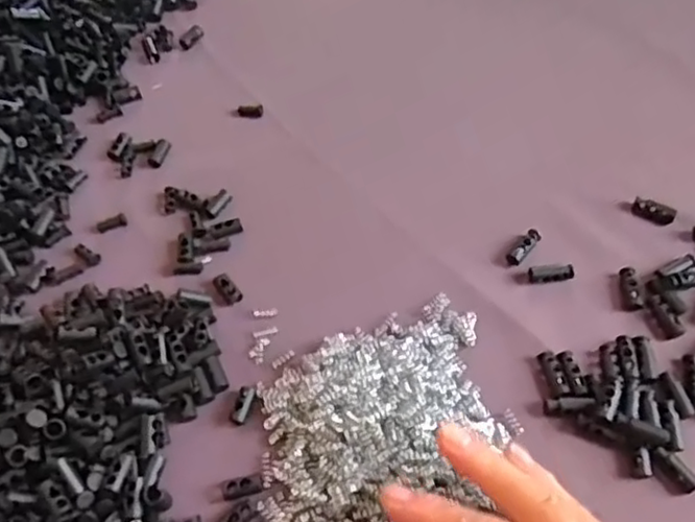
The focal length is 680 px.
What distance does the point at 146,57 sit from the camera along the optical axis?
19.01 inches

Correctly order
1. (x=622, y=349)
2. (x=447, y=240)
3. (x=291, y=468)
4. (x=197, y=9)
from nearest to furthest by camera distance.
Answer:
(x=291, y=468) < (x=622, y=349) < (x=447, y=240) < (x=197, y=9)

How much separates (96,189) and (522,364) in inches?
10.81

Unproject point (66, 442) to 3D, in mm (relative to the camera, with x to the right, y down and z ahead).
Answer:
(-133, 86, 322)

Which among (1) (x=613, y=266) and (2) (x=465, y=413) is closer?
(2) (x=465, y=413)

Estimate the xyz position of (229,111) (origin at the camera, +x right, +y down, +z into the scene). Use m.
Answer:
(-0.080, -0.101, 0.458)

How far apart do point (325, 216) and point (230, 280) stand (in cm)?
7.2

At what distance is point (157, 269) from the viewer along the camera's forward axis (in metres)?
0.388

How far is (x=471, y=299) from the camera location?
37.7 cm

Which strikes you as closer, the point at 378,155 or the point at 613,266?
the point at 613,266

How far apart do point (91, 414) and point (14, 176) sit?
168mm

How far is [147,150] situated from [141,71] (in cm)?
7.8

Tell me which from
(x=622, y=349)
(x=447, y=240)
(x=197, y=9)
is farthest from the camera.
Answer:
(x=197, y=9)

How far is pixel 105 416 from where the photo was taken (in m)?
0.329

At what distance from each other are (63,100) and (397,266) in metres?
0.252

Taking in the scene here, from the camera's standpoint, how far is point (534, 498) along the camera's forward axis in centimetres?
26.9

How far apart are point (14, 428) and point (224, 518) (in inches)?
4.21

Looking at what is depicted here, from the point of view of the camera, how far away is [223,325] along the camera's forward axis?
0.371 meters

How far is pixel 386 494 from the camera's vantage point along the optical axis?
29.4 cm

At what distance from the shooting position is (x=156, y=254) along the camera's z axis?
1.294 feet

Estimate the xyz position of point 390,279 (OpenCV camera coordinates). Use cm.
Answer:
(2.5, 1.1, 39.1)

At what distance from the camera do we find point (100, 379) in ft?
1.086

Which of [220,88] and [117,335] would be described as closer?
[117,335]
